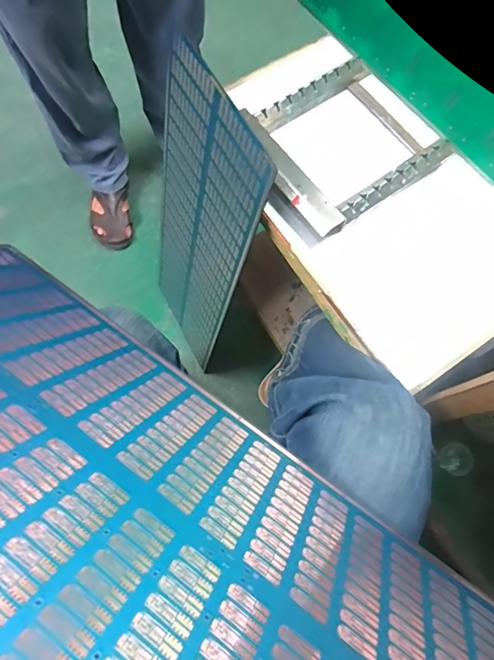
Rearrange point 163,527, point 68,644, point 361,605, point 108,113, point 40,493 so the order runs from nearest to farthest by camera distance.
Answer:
point 68,644 → point 40,493 → point 163,527 → point 361,605 → point 108,113

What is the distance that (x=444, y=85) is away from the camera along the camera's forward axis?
506 millimetres

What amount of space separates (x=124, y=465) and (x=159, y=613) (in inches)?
3.24

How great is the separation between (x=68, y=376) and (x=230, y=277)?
383mm

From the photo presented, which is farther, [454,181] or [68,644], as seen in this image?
[454,181]

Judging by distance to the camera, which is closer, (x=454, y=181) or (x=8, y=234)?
(x=454, y=181)

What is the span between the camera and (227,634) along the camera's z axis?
0.647 ft

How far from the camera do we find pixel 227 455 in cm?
30.1

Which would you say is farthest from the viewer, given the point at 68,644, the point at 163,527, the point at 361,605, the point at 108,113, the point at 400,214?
the point at 108,113

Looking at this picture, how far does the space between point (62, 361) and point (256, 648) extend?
0.677ft

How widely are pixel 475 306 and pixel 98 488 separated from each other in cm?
45.4

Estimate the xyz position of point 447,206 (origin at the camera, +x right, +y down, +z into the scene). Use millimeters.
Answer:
(260, -161, 556)

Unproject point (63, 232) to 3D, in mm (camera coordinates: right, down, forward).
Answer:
(-462, -245, 1075)

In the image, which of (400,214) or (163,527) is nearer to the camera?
(163,527)

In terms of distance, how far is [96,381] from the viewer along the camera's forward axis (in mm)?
294

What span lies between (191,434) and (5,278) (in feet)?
0.623

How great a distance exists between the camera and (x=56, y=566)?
18.3 centimetres

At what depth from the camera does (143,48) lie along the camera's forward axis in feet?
2.591

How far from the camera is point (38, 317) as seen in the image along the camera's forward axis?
319mm

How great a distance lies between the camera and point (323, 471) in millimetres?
361

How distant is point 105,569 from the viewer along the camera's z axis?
19.3 cm

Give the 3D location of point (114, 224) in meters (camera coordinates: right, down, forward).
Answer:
(-0.323, -0.257, 1.039)

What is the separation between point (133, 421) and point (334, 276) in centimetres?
31.5
